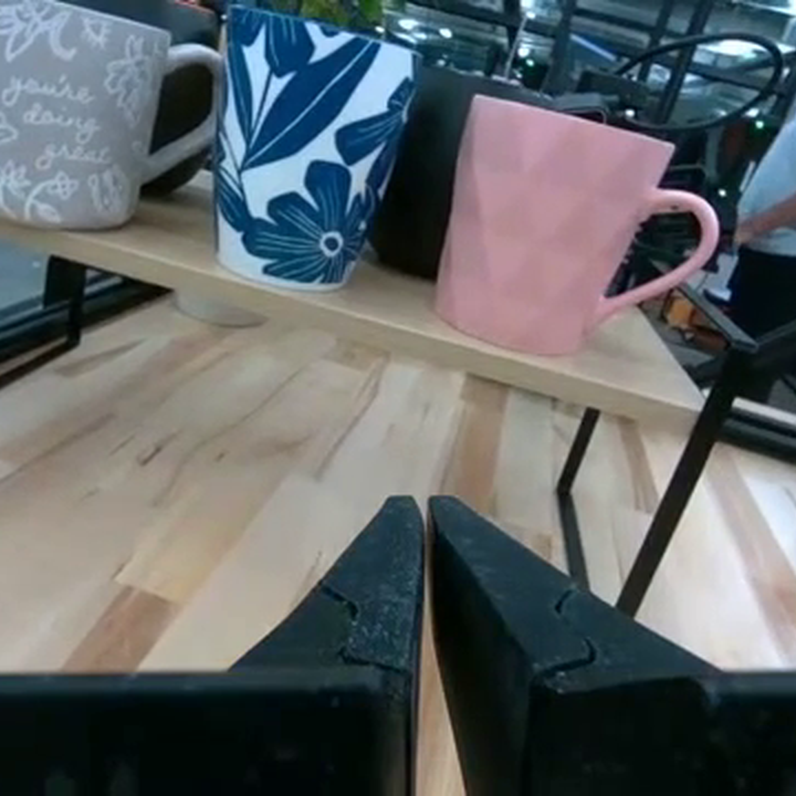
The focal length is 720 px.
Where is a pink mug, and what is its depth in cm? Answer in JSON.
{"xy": [560, 195], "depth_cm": 29.1}
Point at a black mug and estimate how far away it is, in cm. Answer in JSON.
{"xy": [412, 217], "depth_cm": 40.1}
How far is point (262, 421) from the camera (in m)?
0.53
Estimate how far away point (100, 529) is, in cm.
37.8
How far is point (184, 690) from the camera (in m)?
0.04
